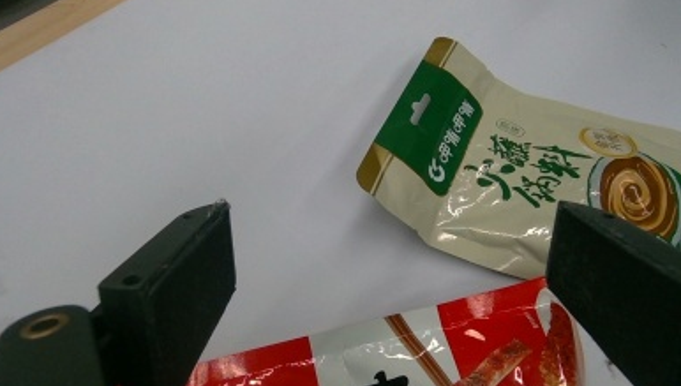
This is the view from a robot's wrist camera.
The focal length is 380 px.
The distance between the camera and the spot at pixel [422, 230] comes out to 18.5 cm.
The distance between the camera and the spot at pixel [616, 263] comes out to 7.3 cm.
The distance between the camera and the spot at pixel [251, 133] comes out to 24.1 cm.
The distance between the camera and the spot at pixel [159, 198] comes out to 22.1 cm.
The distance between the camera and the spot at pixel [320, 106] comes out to 24.8 cm.
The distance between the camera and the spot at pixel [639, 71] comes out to 24.6 cm.
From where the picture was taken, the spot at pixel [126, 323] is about 6.3 cm away.
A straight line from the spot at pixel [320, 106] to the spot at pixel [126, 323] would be 20.2 cm long.
